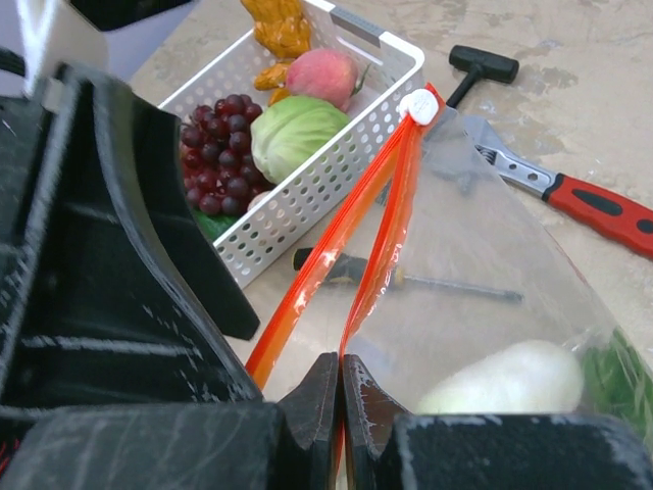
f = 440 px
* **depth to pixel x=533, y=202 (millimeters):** 382
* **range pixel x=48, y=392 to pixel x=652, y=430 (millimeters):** 334
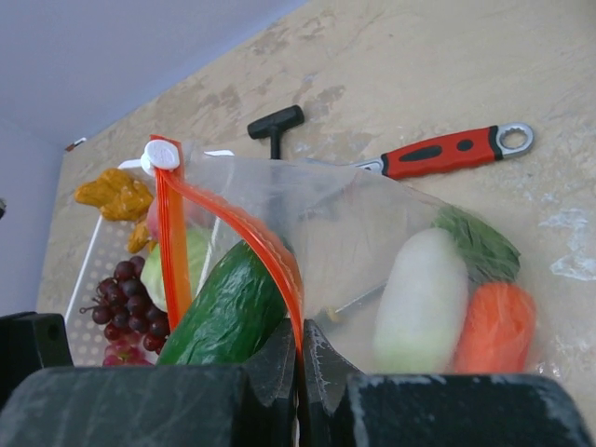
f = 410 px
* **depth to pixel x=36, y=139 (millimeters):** 798
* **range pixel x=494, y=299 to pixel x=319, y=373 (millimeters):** 240
